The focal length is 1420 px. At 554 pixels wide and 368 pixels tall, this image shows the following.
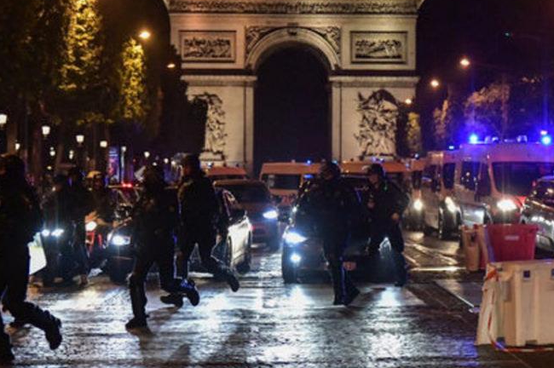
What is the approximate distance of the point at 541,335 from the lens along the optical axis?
11720 mm

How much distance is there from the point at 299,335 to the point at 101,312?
3370 mm

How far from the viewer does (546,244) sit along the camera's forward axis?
23446 mm

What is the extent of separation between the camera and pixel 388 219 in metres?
17.9

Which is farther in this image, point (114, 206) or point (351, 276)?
point (114, 206)

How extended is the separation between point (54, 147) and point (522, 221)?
52341 mm

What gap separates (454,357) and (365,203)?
24.3ft

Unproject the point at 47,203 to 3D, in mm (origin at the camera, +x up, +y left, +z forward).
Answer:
(-262, 3156, 19568)

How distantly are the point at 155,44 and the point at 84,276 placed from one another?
51371mm

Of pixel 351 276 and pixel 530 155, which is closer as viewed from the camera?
pixel 351 276

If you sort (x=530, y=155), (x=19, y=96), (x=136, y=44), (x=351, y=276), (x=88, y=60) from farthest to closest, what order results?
(x=136, y=44)
(x=88, y=60)
(x=19, y=96)
(x=530, y=155)
(x=351, y=276)

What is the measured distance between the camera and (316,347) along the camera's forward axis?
11906 millimetres

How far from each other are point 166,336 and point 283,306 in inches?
127

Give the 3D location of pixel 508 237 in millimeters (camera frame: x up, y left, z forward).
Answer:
(-576, -2504, 15350)

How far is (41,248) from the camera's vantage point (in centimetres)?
1871

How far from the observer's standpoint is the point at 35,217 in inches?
436

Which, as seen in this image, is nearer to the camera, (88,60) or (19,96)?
(19,96)

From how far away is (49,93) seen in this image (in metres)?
42.9

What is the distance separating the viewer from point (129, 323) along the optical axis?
13.5m

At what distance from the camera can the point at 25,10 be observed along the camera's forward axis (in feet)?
112

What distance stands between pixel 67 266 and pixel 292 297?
13.4 feet

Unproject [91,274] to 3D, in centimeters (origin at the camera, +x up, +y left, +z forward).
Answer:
(-144, 295, 2269)

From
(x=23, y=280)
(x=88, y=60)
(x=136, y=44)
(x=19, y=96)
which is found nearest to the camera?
(x=23, y=280)
